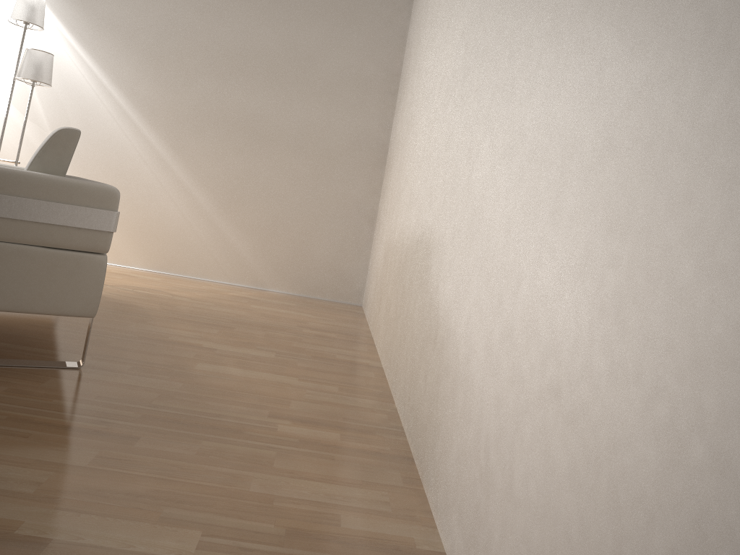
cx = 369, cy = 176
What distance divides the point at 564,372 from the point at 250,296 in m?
3.48

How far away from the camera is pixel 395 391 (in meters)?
2.22

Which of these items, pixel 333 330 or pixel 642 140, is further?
pixel 333 330

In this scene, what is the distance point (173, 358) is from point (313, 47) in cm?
288

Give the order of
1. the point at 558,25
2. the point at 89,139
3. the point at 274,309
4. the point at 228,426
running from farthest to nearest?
the point at 89,139 > the point at 274,309 > the point at 228,426 > the point at 558,25

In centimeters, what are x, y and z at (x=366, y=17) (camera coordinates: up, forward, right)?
(118, 469, -3)

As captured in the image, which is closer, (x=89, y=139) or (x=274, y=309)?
(x=274, y=309)

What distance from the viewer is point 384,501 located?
1.39 metres

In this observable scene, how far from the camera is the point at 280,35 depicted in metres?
4.65

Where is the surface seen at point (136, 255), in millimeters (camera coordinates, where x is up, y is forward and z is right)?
(-561, 4483, -1656)

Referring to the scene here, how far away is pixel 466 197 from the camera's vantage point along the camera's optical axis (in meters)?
1.59

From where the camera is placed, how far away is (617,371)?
67 centimetres

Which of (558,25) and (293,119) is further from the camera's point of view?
(293,119)

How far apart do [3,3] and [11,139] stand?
0.98 m

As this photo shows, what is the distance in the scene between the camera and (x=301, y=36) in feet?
15.3

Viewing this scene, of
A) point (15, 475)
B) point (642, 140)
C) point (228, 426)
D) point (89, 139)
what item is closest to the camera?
point (642, 140)

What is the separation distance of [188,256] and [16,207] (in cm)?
281

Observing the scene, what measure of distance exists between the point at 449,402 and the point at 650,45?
95cm

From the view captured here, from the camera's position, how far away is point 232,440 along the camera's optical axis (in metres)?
1.59

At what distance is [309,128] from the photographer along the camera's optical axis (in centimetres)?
461

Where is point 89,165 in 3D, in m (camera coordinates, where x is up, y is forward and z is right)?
(0.08, 4.50, -1.99)

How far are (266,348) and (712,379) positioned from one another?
2355mm

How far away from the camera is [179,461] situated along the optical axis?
142cm
